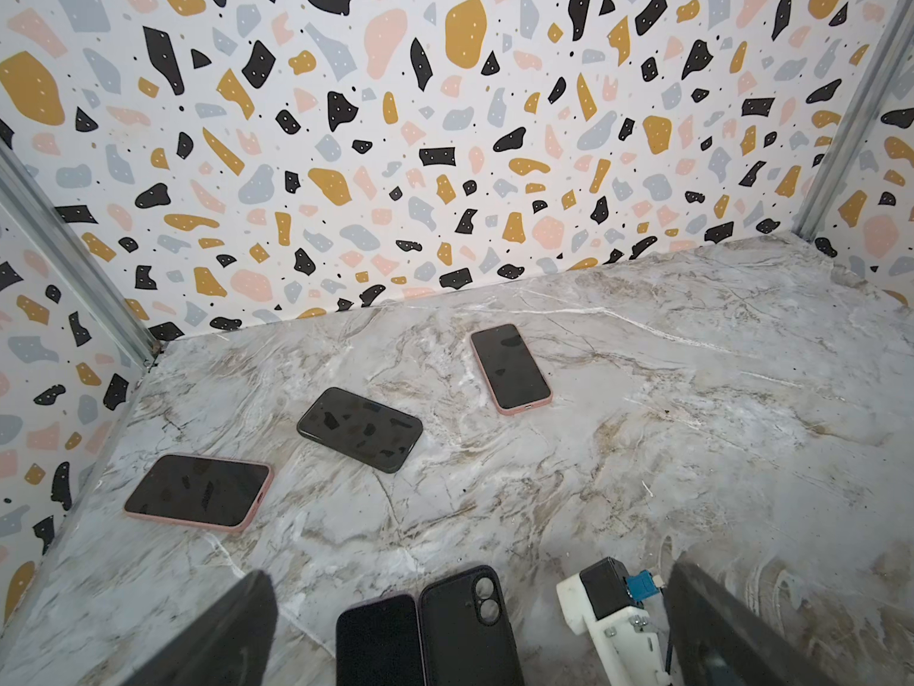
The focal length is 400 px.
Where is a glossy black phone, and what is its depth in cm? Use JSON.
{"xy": [375, 632], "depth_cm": 34.5}
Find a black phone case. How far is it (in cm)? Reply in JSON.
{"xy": [470, 649], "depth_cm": 33.3}
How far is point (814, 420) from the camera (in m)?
0.459
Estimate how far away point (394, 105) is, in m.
0.535
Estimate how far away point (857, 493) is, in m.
0.397
